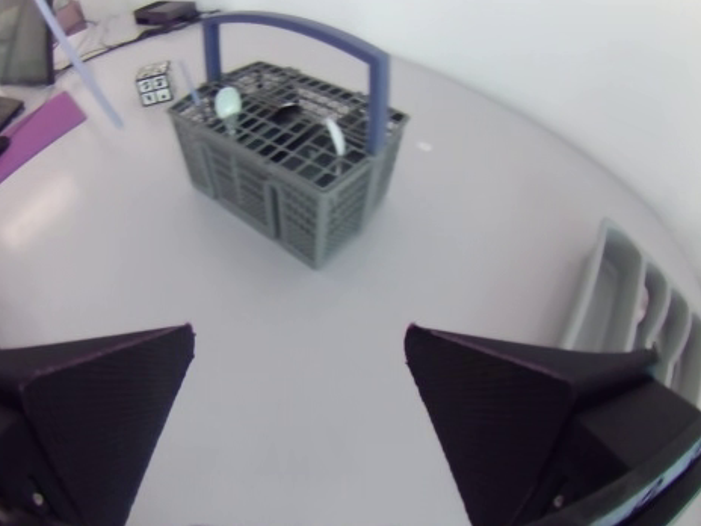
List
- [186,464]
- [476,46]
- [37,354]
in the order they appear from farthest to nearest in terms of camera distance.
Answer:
[476,46]
[186,464]
[37,354]

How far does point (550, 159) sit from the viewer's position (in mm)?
519

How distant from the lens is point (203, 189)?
1.265ft

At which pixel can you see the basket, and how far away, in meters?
(289, 179), 0.259 meters

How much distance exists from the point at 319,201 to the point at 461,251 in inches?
7.96

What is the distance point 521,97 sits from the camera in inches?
22.75

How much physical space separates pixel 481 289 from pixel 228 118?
12.51 inches

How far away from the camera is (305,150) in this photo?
11.14 inches

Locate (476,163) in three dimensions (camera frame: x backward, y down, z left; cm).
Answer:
(-47.9, -14.5, -19.3)

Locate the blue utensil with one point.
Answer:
(86, 70)

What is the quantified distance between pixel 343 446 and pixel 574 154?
0.639m

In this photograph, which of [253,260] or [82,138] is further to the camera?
[82,138]

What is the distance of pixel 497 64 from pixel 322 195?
0.562m

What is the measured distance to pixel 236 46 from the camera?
25.96 inches

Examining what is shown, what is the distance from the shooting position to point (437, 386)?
0.282 ft

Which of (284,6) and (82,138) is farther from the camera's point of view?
(284,6)

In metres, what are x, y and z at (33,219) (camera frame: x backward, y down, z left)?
(-0.345, -0.058, 0.464)

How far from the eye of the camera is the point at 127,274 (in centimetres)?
32.5

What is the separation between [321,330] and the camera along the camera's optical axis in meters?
0.319
